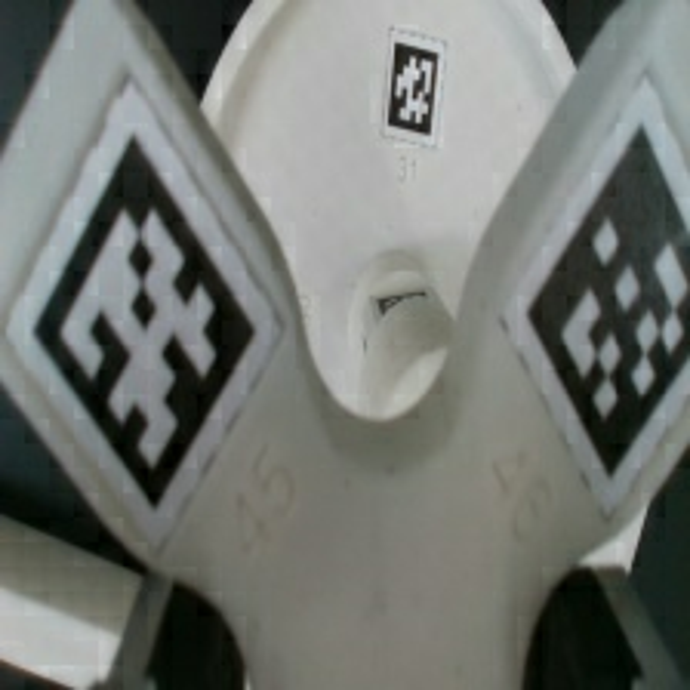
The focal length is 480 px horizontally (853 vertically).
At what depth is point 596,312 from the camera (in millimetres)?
65

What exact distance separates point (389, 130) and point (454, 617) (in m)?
0.161

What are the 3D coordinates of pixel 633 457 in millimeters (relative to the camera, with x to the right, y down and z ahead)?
(40, 9, 69)

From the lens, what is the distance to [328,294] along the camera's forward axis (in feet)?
0.736

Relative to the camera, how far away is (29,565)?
0.209 m

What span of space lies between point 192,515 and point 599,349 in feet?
0.185

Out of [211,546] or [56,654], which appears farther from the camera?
[56,654]

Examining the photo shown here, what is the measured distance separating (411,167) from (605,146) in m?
0.161

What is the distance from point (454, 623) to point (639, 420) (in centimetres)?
3.1

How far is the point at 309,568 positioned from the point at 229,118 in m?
0.159

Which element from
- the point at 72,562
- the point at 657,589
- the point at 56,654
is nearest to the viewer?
the point at 56,654

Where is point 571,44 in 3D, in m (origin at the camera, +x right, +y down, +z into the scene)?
(0.101, -0.076, 0.223)

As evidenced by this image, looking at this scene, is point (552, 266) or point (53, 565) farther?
point (53, 565)

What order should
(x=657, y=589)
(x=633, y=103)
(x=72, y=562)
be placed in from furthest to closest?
(x=657, y=589) → (x=72, y=562) → (x=633, y=103)

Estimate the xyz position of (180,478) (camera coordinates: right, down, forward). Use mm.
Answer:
(-23, 10, 65)

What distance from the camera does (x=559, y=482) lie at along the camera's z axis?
69mm

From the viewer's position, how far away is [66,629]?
20.0cm

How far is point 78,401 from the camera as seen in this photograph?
61mm

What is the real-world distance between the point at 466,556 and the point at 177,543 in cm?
4.1

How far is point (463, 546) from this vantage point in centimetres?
7.1

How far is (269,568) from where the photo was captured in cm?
6.9

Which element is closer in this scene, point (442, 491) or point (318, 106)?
point (442, 491)

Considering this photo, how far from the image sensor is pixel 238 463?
0.066m
